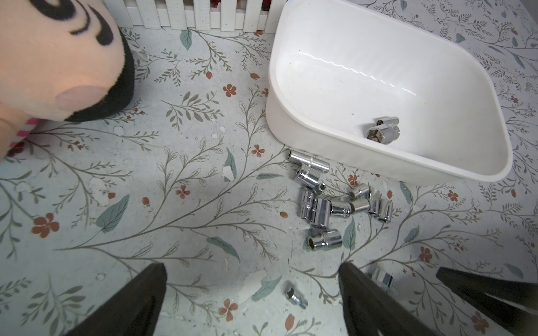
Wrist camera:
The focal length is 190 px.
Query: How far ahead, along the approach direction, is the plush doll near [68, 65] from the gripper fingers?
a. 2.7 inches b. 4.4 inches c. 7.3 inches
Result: a. 2.7 inches
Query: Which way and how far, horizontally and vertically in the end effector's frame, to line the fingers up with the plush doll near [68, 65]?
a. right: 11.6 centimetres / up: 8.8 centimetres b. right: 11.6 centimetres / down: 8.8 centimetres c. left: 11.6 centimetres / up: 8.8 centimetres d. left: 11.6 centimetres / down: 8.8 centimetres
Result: c. left: 11.6 centimetres / up: 8.8 centimetres
